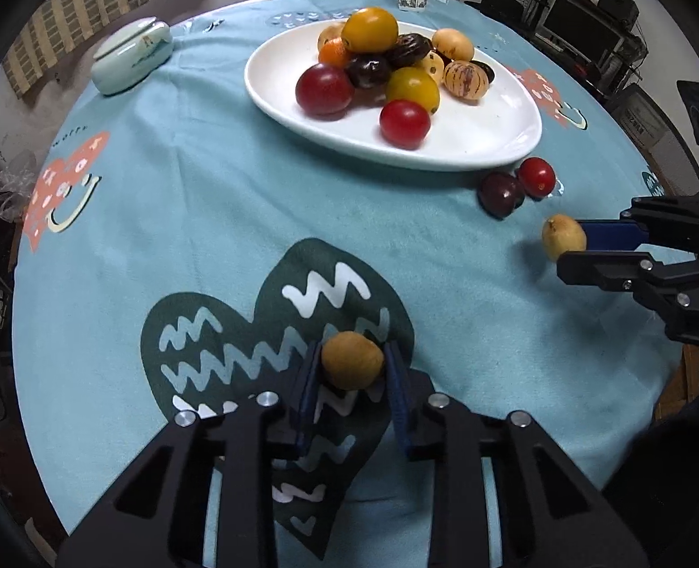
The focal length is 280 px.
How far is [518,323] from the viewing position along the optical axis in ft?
0.44

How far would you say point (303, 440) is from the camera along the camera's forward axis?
6.8cm

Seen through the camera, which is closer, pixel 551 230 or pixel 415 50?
pixel 551 230

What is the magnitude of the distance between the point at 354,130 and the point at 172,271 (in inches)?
5.77

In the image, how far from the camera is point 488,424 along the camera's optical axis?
0.222ft

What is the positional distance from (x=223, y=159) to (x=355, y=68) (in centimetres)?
10.8

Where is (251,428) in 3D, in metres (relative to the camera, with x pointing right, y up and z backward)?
(-0.026, -0.039, -0.063)

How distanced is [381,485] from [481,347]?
0.09m

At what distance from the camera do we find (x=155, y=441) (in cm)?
5.2

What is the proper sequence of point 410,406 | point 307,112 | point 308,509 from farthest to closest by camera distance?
point 307,112, point 308,509, point 410,406

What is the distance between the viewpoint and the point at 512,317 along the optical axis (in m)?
0.14

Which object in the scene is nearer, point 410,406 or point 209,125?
point 410,406

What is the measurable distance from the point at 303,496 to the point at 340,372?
6.9cm

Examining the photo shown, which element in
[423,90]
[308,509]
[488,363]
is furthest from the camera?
[423,90]

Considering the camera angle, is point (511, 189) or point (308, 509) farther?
point (511, 189)

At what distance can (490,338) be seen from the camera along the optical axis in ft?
0.43

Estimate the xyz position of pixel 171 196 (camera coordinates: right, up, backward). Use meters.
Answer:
(-0.117, 0.056, -0.147)

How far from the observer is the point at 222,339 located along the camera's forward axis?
0.403ft

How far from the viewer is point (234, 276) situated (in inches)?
5.24

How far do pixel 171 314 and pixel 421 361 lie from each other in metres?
0.13

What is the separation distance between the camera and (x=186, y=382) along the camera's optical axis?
0.11 meters

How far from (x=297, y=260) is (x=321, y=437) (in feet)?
0.28

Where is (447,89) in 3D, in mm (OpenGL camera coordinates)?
(90, 179, -196)
